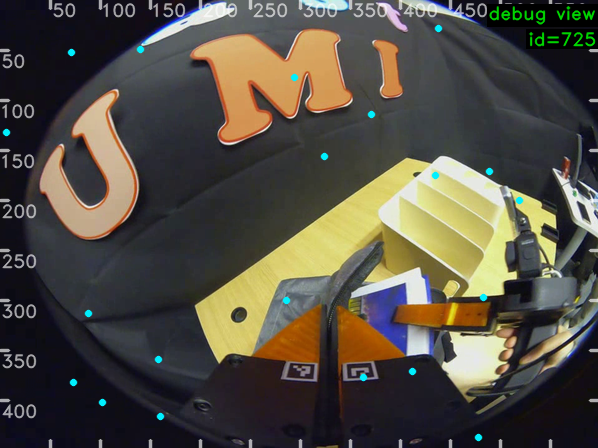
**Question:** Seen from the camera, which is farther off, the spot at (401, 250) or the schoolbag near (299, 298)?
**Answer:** the schoolbag near (299, 298)

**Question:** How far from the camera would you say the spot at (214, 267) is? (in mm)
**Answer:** 544 millimeters

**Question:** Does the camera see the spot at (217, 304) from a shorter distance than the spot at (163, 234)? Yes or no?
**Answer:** no

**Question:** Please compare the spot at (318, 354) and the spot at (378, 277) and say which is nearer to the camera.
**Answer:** the spot at (318, 354)

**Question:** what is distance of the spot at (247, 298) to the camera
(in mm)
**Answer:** 545 millimeters

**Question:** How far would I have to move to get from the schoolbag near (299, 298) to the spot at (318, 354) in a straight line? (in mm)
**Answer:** 393 millimeters

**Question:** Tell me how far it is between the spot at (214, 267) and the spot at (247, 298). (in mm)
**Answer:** 145 millimeters

